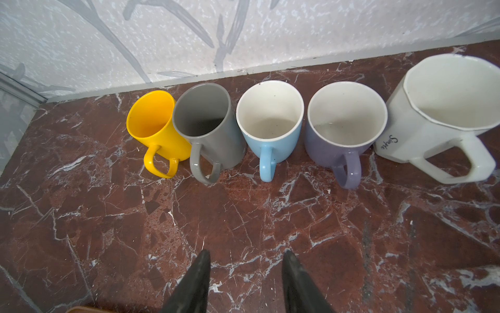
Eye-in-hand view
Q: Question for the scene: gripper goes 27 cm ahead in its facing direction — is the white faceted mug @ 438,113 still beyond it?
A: No.
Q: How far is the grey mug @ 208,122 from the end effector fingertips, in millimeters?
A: ~223 mm.
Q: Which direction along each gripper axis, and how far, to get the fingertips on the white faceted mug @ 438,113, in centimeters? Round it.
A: 24 cm right, 4 cm up, 15 cm forward.
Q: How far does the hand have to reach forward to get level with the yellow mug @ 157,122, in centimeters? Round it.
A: ~24 cm.
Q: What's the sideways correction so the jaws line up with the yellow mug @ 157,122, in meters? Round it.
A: 0.15 m left.
